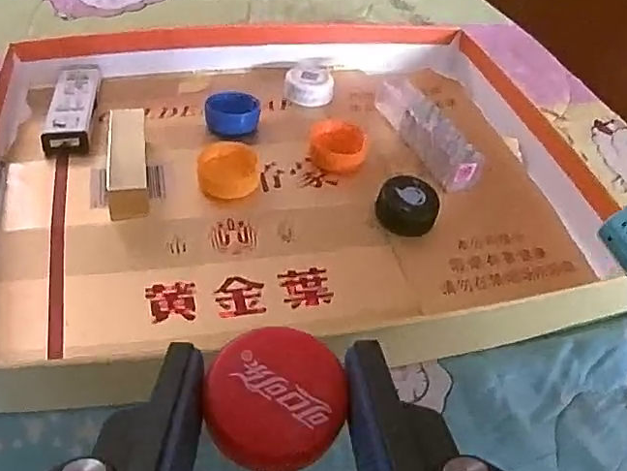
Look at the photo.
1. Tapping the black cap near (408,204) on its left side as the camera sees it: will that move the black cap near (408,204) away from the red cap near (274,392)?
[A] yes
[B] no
A
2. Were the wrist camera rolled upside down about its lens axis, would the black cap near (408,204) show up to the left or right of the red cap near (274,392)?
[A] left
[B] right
A
